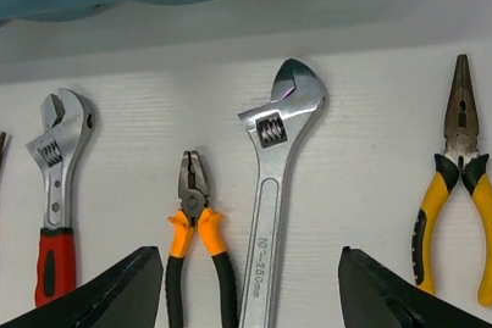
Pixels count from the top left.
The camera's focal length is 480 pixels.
<question>Which way, right or left in the camera's view, would the silver adjustable wrench located at 68,114 move if kicked on the side turned toward the silver spanner located at 277,124?</question>
<answer>Left.</answer>
<question>Turning the picture a quarter turn clockwise, is the silver adjustable wrench located at 68,114 then above or below the silver spanner located at 277,124?</question>
<answer>Above.</answer>
<question>In an image editor, if I drag the yellow pliers located at 462,162 horizontally until it overlaps the gripper, which direction, left or right, do I drag?</question>
<answer>Left.</answer>
